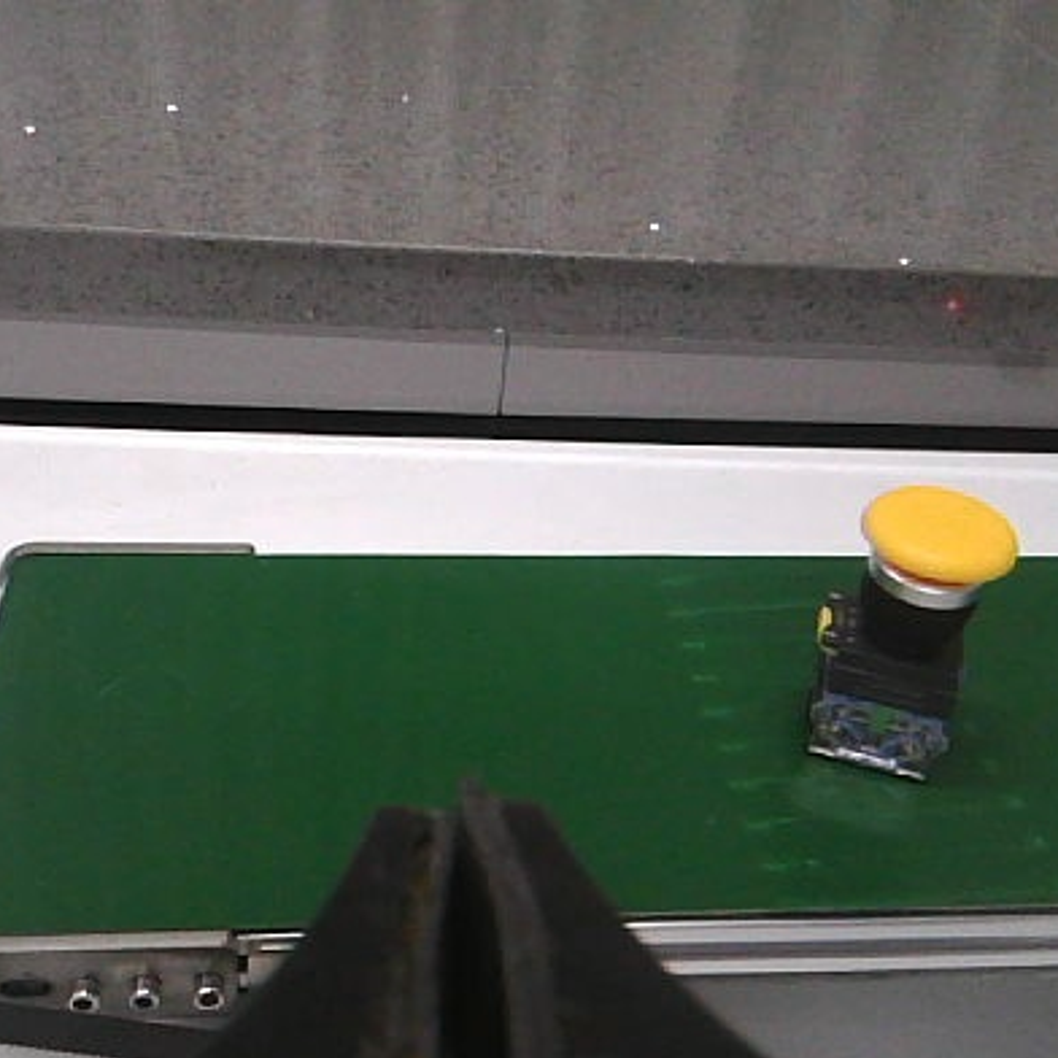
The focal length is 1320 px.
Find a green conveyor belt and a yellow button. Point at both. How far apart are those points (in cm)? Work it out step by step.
Green conveyor belt: at (190, 730), depth ~ 36.7 cm
Yellow button: at (945, 538), depth ~ 34.3 cm
Gap across the image ~ 20.7 cm
Depth gap = 36.7 - 34.3 = 2.4 cm
Total distance = sqrt(gap across the image**2 + depth gap**2) = sqrt(20.7**2 + 2.4**2) = 20.8 cm
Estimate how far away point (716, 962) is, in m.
0.336
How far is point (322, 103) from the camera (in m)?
0.694
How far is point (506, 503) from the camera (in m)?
0.586
